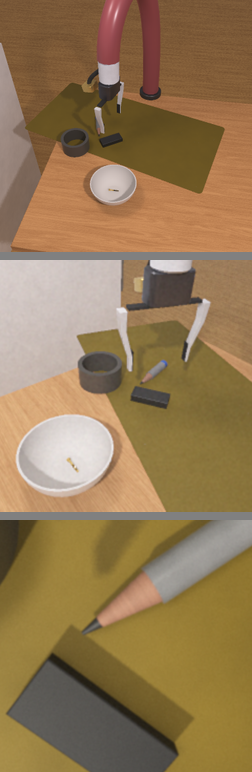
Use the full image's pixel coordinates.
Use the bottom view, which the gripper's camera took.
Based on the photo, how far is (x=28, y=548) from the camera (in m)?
0.194

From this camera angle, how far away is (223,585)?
0.653 feet

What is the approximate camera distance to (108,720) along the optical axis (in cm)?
19.1

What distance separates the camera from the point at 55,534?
7.62 inches

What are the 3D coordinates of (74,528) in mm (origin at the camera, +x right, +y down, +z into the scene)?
(-23, -52, 193)

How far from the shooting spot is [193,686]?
0.206 metres

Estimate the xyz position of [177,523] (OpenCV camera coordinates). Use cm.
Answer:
(2.3, -5.5, 19.4)

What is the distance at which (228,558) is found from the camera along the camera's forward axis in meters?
0.183

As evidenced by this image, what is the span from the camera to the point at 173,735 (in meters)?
0.210

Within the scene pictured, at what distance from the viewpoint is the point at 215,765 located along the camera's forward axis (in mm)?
213

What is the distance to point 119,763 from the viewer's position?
0.194m
